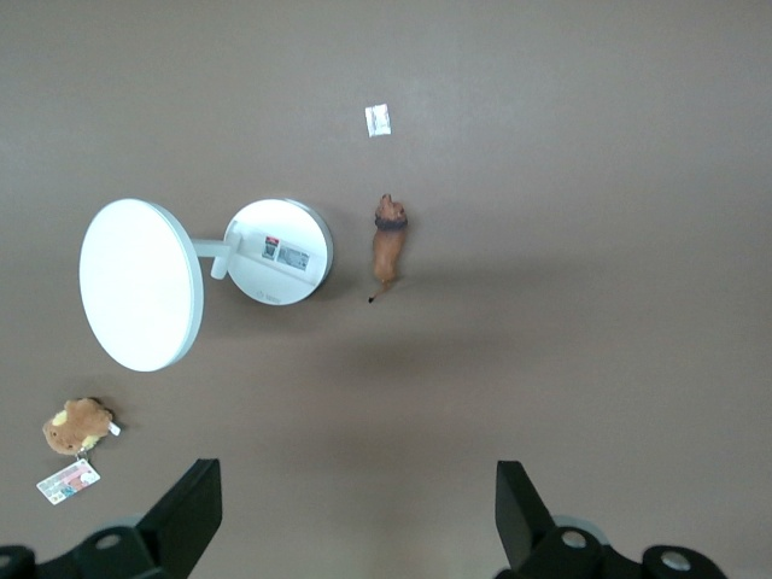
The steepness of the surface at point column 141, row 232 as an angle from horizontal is 22°.
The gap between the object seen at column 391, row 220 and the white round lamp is 5 cm.
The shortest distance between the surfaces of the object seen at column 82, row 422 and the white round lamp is 25 cm.
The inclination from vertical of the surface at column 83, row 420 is 59°.
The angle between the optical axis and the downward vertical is 14°.
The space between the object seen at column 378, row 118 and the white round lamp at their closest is 10 cm.
